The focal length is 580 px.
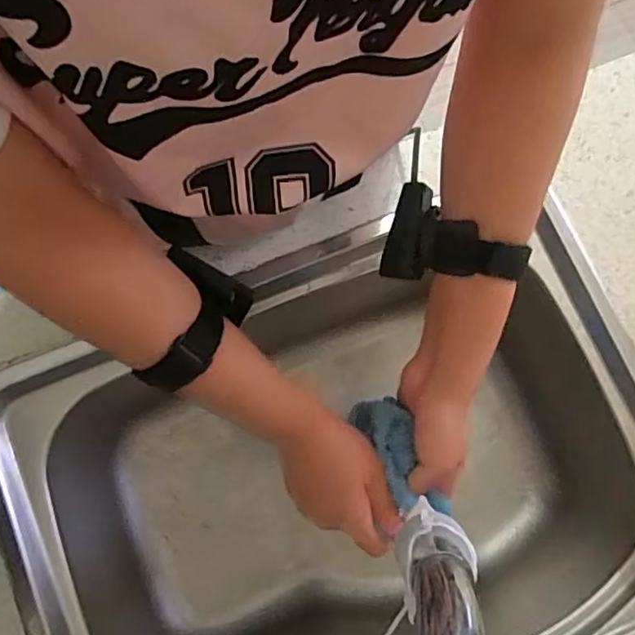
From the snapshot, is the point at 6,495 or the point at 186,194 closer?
the point at 186,194

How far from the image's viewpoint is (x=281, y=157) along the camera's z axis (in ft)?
1.110

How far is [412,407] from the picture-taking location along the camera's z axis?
42.5 centimetres

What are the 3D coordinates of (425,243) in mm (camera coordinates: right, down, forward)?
(76, -51, 412)

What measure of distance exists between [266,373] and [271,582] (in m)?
0.375

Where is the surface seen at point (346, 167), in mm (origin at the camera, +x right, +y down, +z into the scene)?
(18, -89, 355)

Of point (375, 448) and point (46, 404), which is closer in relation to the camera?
point (375, 448)

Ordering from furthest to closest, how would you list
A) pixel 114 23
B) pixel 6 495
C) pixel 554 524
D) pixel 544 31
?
pixel 554 524, pixel 6 495, pixel 544 31, pixel 114 23

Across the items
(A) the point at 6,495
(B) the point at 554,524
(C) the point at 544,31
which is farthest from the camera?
(B) the point at 554,524

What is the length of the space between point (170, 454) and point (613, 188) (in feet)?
1.808

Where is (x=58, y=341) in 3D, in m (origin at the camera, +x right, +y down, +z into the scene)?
(-0.233, 0.023, 0.524)

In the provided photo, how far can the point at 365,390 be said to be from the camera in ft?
2.435

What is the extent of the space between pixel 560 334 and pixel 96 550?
551 millimetres

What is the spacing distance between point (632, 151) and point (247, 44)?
1.631ft

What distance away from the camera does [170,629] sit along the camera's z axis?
1.985 feet

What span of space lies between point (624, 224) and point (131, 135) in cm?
47.7

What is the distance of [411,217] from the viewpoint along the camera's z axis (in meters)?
0.422

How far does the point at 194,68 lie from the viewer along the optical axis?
0.768ft

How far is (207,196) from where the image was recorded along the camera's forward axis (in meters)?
0.348

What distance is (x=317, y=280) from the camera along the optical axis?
1.822 feet

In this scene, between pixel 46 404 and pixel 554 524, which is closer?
pixel 46 404

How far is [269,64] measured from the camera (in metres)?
0.246

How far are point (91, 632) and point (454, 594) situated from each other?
1.340ft
